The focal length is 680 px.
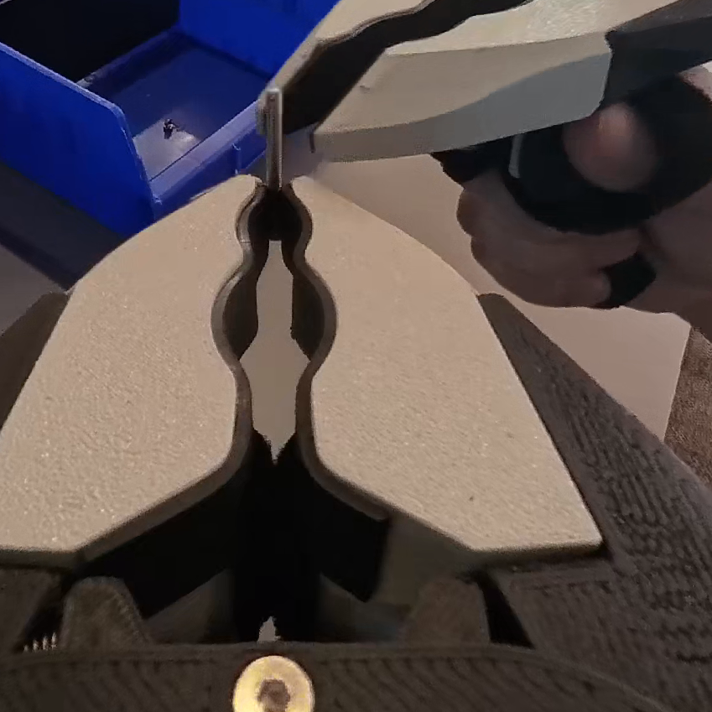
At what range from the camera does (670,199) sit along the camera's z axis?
156mm

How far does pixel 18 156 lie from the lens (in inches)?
13.74

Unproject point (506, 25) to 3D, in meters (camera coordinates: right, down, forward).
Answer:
(0.028, -0.066, 0.127)

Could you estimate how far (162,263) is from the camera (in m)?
0.098

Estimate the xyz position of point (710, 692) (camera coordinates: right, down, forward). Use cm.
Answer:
(2.7, 2.5, 6.3)

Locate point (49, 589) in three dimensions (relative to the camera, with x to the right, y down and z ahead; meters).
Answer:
(-0.028, 0.020, 0.063)

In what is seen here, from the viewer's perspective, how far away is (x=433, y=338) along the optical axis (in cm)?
9.0

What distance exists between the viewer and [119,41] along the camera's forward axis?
0.423m

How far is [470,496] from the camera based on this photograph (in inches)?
2.89

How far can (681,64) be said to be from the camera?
13.5 cm

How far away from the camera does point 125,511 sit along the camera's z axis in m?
0.068

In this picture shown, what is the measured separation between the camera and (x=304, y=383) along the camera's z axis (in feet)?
0.272
